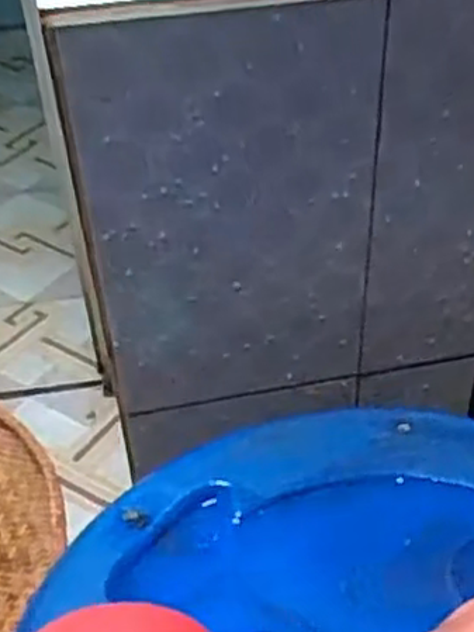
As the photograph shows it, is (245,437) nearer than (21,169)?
Yes

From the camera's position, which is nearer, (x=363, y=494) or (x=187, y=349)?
(x=363, y=494)

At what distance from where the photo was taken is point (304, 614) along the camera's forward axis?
23.70 inches

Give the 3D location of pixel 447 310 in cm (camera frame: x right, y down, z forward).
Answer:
(21.8, -0.5, 91.7)

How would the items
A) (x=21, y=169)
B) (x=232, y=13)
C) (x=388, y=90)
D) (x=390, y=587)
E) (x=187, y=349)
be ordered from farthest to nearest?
(x=21, y=169), (x=187, y=349), (x=388, y=90), (x=232, y=13), (x=390, y=587)

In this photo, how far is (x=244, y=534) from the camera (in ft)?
2.138

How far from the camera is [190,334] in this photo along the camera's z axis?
0.879m

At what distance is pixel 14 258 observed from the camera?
6.270ft

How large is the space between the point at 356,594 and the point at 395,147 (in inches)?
15.16

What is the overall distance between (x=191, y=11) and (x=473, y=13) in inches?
8.85

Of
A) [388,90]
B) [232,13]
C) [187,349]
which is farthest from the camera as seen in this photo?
[187,349]

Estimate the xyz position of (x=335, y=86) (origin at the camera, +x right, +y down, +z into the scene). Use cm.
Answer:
(8.0, -18.3, 73.7)

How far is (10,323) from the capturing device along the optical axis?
172.3 centimetres

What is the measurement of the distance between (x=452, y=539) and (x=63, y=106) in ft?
1.447

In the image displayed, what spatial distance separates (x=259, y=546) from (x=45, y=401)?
100.9 cm

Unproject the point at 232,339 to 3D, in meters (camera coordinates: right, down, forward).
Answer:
(-0.004, 0.025, 0.890)

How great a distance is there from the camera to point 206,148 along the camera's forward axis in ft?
2.452

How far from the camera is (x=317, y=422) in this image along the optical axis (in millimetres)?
721

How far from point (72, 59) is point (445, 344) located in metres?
0.488

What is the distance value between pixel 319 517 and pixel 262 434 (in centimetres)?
8.7

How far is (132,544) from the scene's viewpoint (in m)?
0.642

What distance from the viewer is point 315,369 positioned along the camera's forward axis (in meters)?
0.935

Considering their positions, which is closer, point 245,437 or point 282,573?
point 282,573
